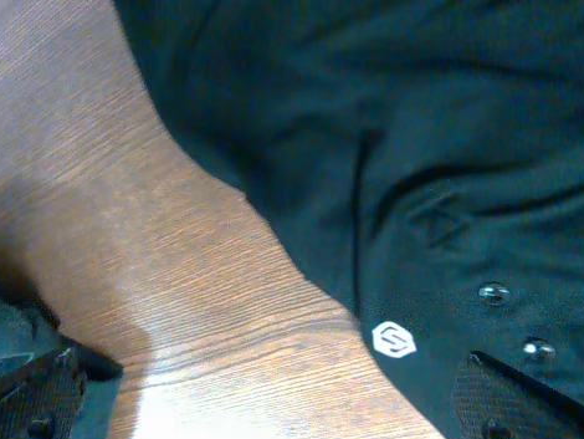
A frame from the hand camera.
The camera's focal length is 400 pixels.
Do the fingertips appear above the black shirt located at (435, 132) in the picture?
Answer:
no
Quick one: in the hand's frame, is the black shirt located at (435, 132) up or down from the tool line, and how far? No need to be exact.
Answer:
up by 1 in
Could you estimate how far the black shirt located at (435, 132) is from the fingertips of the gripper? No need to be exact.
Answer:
6 in
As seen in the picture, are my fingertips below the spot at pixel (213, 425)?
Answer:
no
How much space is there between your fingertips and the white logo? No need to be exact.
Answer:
6 in
